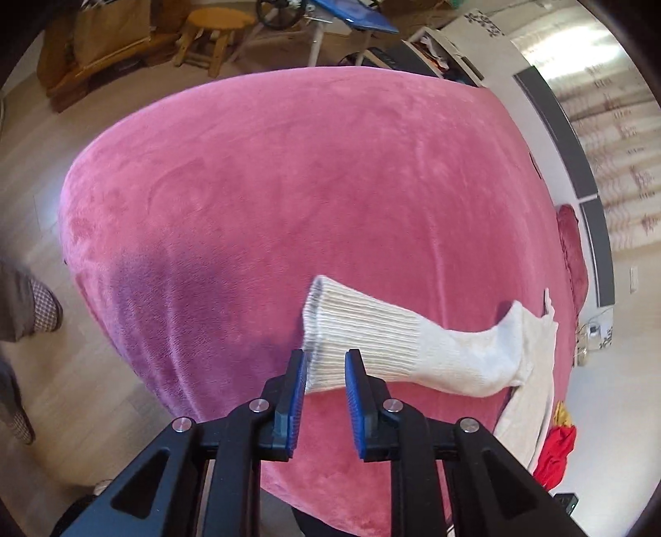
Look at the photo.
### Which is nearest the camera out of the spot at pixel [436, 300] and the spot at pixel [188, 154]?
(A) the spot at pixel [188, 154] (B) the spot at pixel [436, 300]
A

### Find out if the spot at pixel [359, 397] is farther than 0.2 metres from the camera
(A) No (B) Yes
A

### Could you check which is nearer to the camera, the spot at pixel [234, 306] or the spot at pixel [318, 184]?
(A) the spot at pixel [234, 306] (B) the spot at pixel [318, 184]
A

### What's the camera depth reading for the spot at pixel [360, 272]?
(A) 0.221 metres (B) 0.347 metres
A

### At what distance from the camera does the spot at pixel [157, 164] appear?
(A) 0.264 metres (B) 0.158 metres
B

